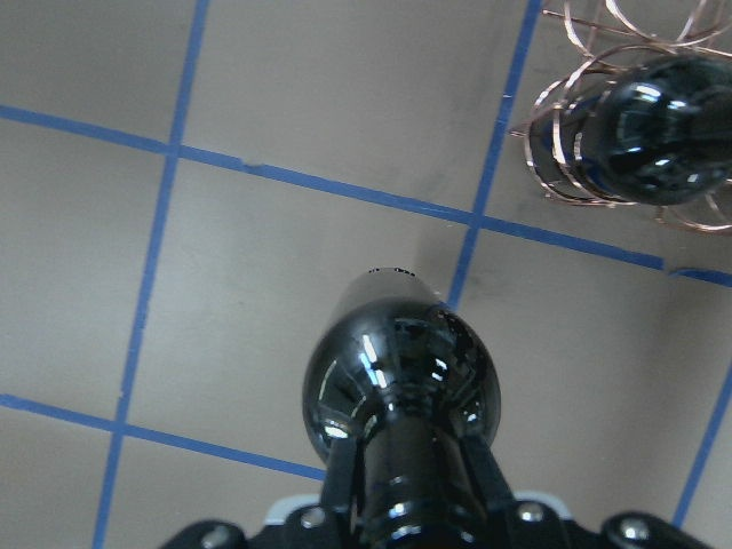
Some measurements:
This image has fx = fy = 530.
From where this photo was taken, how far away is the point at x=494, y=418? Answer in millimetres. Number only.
195
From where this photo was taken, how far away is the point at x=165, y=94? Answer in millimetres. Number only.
409
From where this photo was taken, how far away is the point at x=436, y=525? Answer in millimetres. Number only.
103
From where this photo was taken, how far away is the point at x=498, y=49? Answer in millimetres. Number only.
398
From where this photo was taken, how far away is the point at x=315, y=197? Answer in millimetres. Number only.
418
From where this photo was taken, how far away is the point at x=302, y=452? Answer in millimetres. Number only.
449
